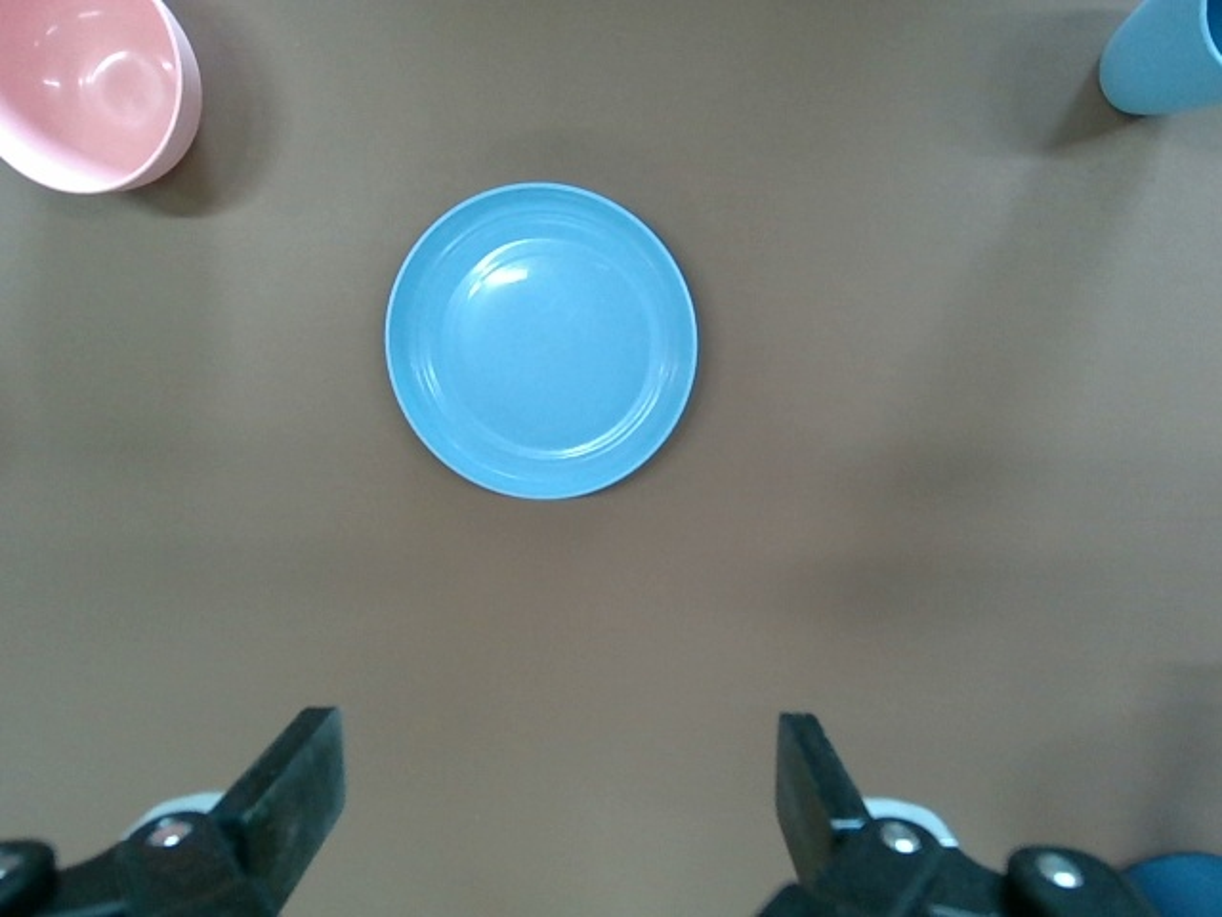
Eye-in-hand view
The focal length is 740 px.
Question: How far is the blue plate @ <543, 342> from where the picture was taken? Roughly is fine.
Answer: Maybe 49 centimetres.

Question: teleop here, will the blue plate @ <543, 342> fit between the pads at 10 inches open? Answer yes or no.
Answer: yes

